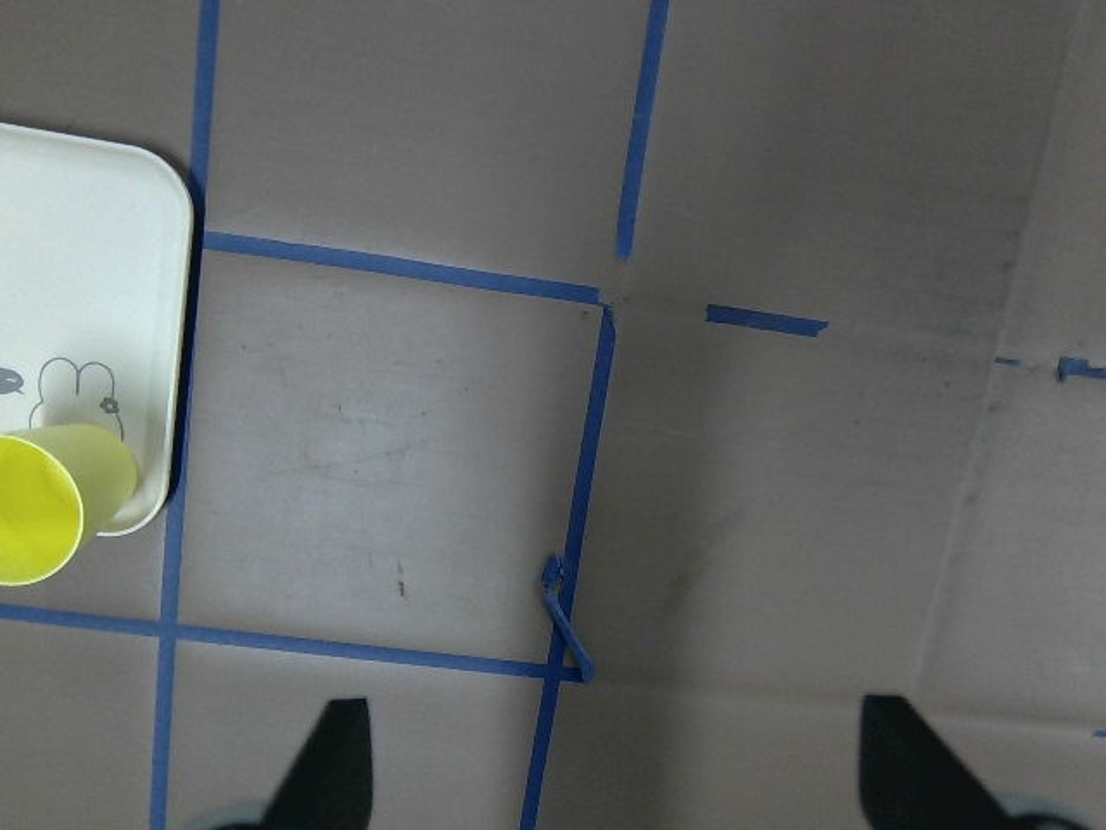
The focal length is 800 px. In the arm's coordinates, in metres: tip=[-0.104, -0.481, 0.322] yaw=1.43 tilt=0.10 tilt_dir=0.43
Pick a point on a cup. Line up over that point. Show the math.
Cup: at (66, 476)
Going straight down, the gripper lands at: (549, 413)
Gap right in the image ≈ -0.240 m
Gap up in the image ≈ -0.012 m
Image right, in the arm's axes = (cos(yaw), sin(yaw)) = (cos(1.43), sin(1.43)) = (0.140, 0.990)
Image up, in the arm's axes = (-sin(yaw), cos(yaw)) = (-0.990, 0.140)
Move = gap right · image right + gap up · image up = -0.240 · (0.140, 0.990) + (-0.012) · (-0.990, 0.140) = (-0.022, -0.239) m
New position = tip + move = (-0.104, -0.481) + (-0.022, -0.239) = (-0.126, -0.720) m
Distance to move = √((-0.022)² + (-0.239)²) = 0.240 m
Already lined up (within 0.02 m)? 0.240 ≥ 0.02, so no
